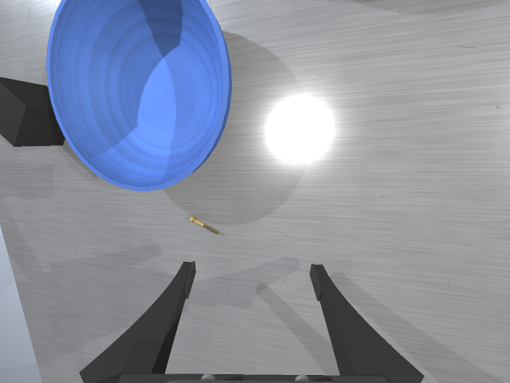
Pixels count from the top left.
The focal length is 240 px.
Verify: TCP axis passes within 2cm of the bolt. -> no
For the fingers to point straight at the bowl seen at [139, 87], how much horizontal and vertical travel is needed? -> 8.5cm left and 11.0cm up in the gripper's own frame.
Find the gripper displacement, left-right and up-down in the camera view, that aligns it with the block. -> Shift it 16.6cm left and 9.2cm up.
For a student exercise: find the displacement, in the gripper frame, from the fingertips to pixel [507, 79]. -> 13.2cm right, 11.5cm up and 1.0cm forward.
Determine the axial distance between the fingertips and the block. -> 6.1cm in the pointing direction.
